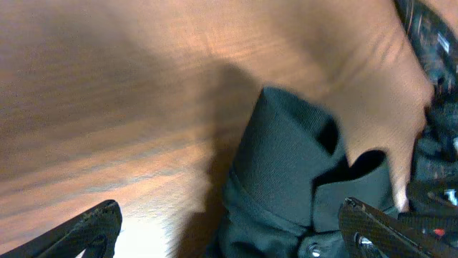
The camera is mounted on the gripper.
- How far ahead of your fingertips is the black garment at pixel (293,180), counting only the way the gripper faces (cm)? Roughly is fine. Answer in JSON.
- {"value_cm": 5}
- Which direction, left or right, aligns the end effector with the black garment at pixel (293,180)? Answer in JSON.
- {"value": "right"}
